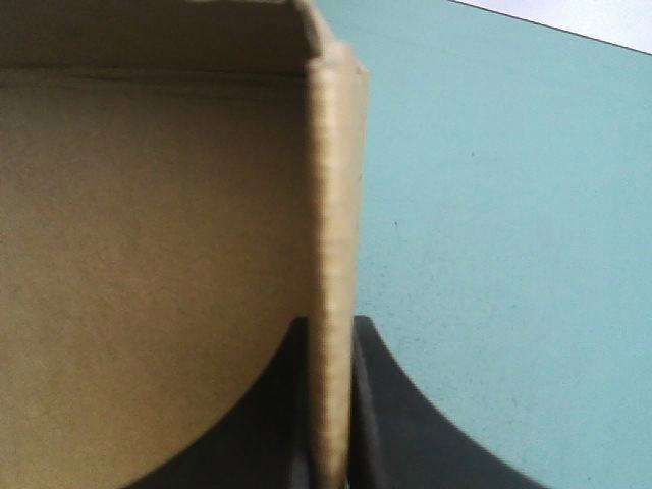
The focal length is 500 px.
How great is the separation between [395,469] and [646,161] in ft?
1.446

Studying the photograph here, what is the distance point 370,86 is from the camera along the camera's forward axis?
0.424 m

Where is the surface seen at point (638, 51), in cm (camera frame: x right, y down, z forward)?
(27.4, -14.9, 44.4)

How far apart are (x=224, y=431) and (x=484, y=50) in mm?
432

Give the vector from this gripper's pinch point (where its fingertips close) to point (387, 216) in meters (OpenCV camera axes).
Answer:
(0.048, -0.036, 0.272)

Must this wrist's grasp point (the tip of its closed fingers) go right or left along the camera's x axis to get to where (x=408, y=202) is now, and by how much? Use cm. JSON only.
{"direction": "right", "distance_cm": 6.4}

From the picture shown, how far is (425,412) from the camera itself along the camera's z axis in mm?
80

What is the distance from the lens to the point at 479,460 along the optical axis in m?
0.066

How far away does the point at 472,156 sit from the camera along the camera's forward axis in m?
0.410

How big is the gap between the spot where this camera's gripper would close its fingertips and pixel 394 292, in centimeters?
26.2

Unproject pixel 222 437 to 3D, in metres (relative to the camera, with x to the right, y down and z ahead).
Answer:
(-0.015, 0.031, 0.072)

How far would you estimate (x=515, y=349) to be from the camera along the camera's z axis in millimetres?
371

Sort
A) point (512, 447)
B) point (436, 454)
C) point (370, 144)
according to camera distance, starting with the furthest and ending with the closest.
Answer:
1. point (370, 144)
2. point (512, 447)
3. point (436, 454)

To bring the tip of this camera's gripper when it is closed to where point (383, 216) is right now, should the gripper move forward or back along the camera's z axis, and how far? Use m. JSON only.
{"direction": "forward", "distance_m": 0.272}

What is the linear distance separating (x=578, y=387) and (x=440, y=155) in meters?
0.200

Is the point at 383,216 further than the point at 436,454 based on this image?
Yes

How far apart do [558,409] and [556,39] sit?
30.5cm

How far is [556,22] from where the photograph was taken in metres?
0.446

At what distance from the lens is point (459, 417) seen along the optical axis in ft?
1.173

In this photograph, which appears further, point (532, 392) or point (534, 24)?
point (534, 24)

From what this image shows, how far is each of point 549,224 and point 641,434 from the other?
0.161 metres

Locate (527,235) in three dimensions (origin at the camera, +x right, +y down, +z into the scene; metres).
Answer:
(0.157, 0.012, 0.394)

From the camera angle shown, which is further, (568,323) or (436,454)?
(568,323)

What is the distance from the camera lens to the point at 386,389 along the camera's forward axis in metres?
0.086

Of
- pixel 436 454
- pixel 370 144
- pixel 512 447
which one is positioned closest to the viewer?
pixel 436 454

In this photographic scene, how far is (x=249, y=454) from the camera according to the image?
0.218ft
